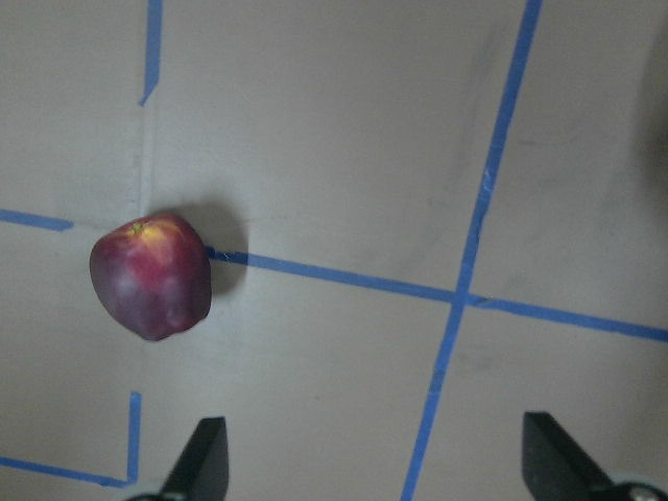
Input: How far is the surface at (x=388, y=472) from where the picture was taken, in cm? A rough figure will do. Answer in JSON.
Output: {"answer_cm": 42}
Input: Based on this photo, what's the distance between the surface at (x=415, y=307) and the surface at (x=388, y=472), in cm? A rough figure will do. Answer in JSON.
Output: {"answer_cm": 16}
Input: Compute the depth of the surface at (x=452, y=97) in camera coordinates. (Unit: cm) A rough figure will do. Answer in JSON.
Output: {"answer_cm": 32}
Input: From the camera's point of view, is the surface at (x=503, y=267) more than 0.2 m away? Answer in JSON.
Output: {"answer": true}
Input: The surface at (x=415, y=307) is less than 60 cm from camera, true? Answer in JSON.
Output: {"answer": true}
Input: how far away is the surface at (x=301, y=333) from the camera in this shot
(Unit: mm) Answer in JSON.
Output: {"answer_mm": 386}
